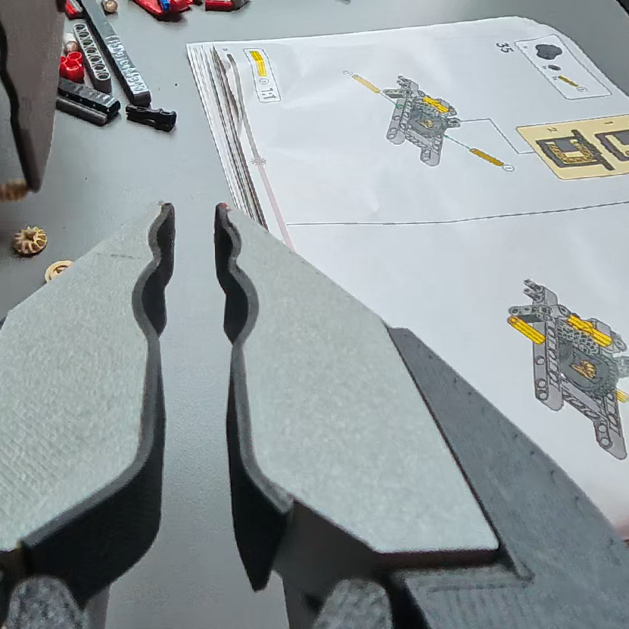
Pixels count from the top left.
Q: What distance separates the surface at x=188, y=390 from the camera? Roughly is fine.
A: 0.19 m
Q: What distance separates the surface at x=35, y=207 from the camera? Roughly is fine.
A: 0.23 m
Q: What distance separates the surface at x=175, y=299 from the camera? Roughly is fine.
A: 0.21 m
